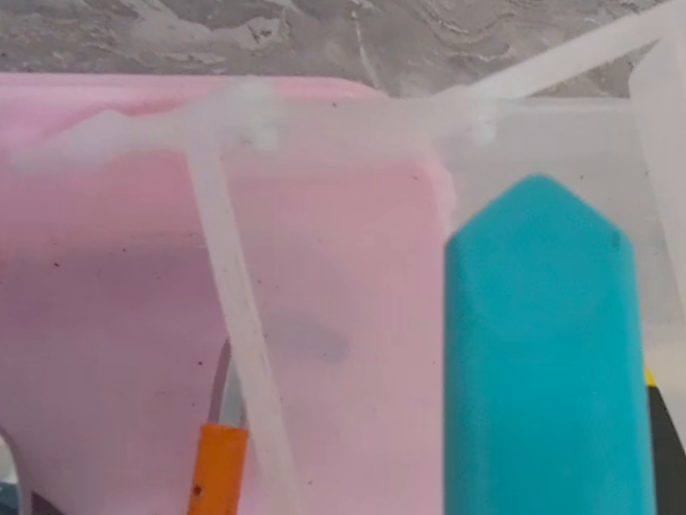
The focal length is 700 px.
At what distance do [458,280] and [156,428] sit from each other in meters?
0.148

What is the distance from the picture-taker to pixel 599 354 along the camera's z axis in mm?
80

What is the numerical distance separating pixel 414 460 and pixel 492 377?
151mm

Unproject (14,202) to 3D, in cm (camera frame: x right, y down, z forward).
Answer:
(-6.9, -0.9, 19.0)

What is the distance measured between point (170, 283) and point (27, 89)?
2.88 inches

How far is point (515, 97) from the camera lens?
0.159 m

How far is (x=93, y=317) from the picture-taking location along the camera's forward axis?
21.9 centimetres

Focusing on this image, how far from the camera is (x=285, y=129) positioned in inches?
5.87

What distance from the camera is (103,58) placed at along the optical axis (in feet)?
0.815

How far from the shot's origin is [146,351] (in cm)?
21.9

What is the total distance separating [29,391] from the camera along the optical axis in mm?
210

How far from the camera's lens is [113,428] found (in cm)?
21.0

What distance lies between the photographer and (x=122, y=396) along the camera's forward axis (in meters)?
0.214

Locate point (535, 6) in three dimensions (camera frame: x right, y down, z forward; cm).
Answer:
(8.1, -9.5, 30.2)

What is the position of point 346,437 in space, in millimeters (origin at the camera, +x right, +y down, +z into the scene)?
(1, 53, 223)
